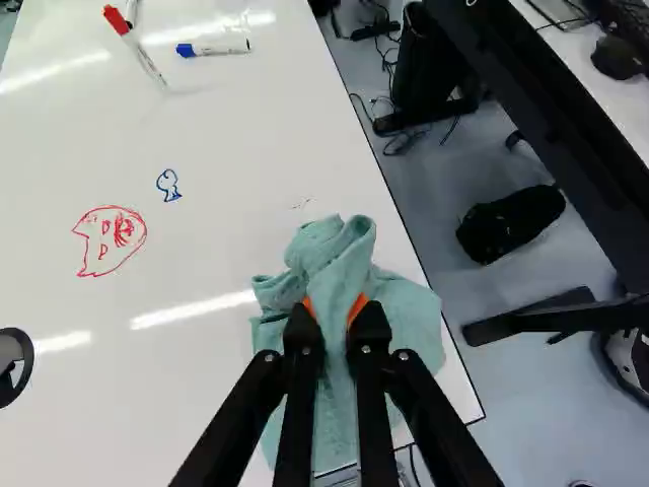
Who's closer to the camera, the blue-capped marker at column 223, row 48 or the red-capped marker at column 141, row 56? Answer: red-capped marker
Guess how far point column 403, row 170 is from the lens. Give it in cm. Just the number. Answer: 125.2
How far is the white-topped table at column 183, row 396 from me, looking through this camera in cm? Just the number. Answer: 25.0
